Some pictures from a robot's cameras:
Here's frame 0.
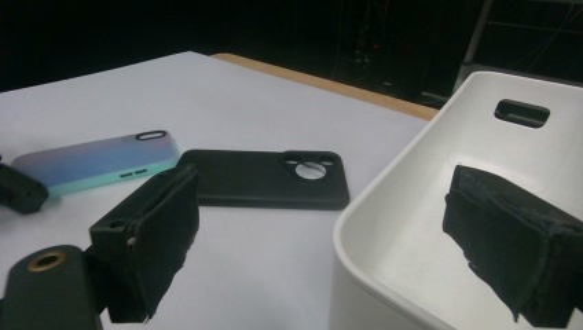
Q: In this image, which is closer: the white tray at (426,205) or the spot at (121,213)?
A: the spot at (121,213)
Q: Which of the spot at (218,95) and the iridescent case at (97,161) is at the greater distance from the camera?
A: the spot at (218,95)
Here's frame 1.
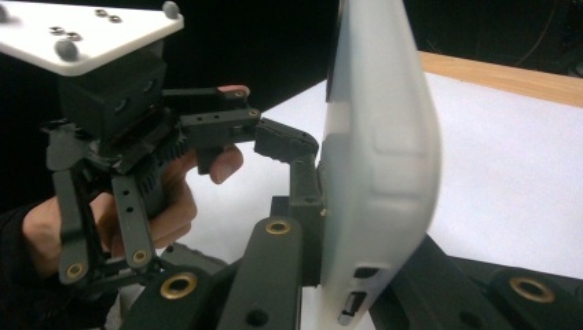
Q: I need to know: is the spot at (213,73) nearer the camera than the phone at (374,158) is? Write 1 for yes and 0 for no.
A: 0
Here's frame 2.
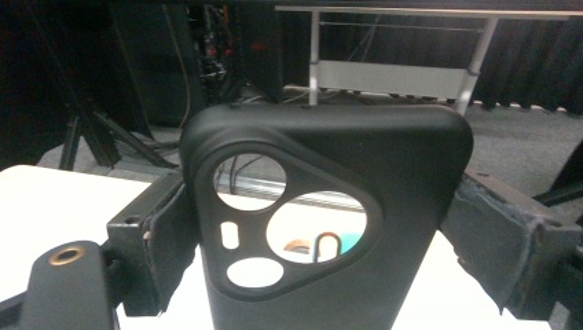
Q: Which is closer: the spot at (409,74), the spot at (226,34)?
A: the spot at (409,74)
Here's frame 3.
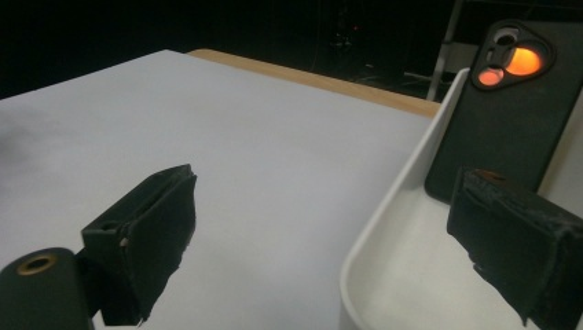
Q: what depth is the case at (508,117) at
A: 24 centimeters
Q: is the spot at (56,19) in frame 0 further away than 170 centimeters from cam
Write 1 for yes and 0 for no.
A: 0
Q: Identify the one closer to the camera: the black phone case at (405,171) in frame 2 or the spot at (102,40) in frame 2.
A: the black phone case at (405,171) in frame 2
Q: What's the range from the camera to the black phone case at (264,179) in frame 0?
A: 27 centimeters
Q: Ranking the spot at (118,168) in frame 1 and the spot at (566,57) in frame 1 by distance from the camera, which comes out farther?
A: the spot at (566,57) in frame 1
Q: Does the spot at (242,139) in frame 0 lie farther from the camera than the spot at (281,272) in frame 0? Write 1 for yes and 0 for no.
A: 1
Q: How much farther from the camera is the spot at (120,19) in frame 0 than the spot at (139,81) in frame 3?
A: 55 centimeters
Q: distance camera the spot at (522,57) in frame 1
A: 124 centimeters
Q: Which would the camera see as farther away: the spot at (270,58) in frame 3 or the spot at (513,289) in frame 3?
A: the spot at (270,58) in frame 3
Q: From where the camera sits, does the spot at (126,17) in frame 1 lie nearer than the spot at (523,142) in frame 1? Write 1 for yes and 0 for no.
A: 1
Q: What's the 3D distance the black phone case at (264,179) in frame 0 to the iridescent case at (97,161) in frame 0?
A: 17 centimeters
